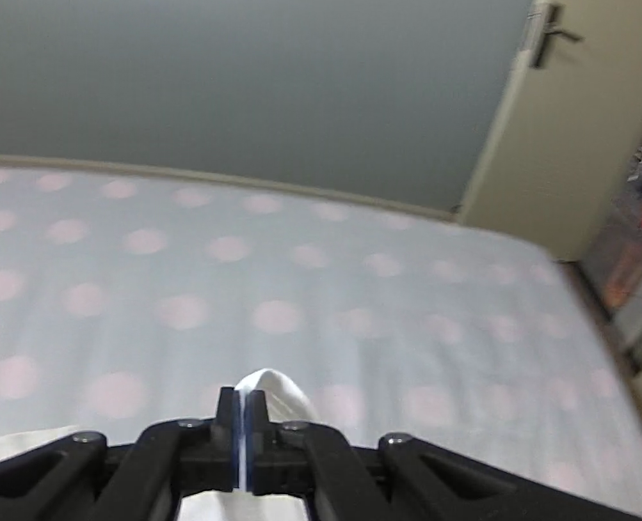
camera range to the bed seen at 59,292 = 67.9 centimetres
Euclidean distance point 472,273 to the bed seen at 59,292 = 79.7 centimetres
the open door seen at 591,68 observed depth = 144.1 centimetres
further back: point 89,130 or point 472,273 = Point 89,130
